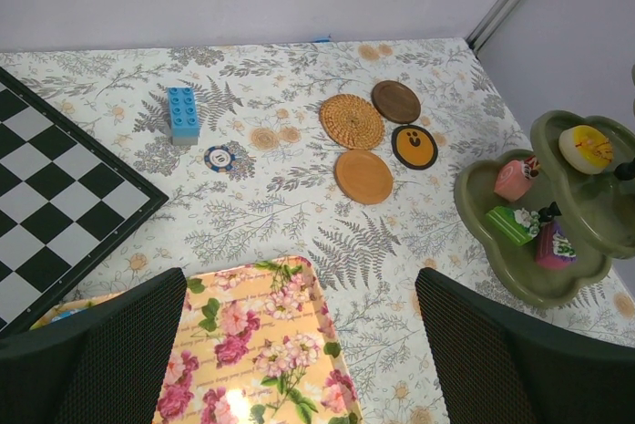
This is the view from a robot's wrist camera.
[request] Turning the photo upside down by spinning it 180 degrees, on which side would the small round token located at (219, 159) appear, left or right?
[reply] right
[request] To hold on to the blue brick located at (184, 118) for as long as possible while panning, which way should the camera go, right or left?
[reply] left
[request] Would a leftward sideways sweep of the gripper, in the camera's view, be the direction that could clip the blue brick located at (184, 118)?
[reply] yes
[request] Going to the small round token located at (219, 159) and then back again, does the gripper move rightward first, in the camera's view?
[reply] no
